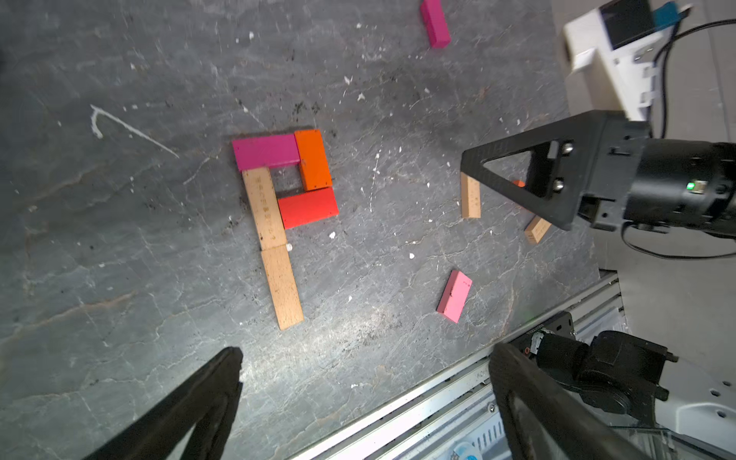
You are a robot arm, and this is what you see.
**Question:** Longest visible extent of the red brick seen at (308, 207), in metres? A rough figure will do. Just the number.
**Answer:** 0.06

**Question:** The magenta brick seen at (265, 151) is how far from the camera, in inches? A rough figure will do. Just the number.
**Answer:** 10

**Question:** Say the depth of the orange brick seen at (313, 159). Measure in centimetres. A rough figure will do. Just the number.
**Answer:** 28

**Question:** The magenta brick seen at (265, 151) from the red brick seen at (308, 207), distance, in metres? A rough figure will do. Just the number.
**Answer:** 0.07

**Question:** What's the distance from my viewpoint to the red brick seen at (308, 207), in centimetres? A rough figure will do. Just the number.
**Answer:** 27

